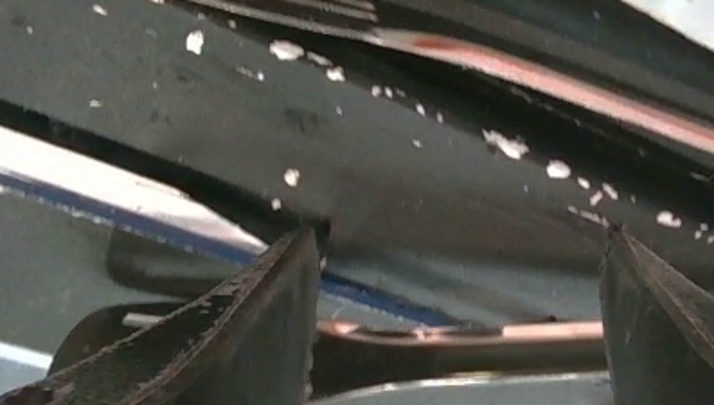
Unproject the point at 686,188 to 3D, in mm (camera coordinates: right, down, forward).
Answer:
(82, -3, 184)

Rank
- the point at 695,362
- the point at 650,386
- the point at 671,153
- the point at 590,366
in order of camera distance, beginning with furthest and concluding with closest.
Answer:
the point at 590,366, the point at 671,153, the point at 650,386, the point at 695,362

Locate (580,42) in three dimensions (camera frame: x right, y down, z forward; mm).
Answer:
(47, -34, 157)

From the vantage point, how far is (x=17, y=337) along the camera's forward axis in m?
0.222

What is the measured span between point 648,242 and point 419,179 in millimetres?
62

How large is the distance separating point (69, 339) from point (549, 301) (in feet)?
0.413

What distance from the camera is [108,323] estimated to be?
0.211 metres

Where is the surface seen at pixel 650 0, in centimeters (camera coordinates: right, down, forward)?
(5.8, -4.0, 14.7)

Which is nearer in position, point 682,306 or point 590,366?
point 682,306

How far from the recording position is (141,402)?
0.257 feet

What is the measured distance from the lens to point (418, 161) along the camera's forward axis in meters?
0.176

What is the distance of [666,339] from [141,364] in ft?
0.214

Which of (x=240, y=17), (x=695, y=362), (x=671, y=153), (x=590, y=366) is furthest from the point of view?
(x=590, y=366)

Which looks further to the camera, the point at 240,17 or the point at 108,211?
the point at 108,211

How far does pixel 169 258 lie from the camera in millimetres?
199

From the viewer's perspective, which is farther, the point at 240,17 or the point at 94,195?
the point at 94,195

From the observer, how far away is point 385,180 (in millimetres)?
181

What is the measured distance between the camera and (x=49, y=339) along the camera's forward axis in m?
0.221

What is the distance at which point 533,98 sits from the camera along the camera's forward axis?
0.171 meters

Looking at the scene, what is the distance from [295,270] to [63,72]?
71 mm

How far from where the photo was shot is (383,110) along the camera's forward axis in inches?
6.58

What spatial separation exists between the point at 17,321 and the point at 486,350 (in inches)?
4.83

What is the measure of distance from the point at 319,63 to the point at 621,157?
0.245 feet
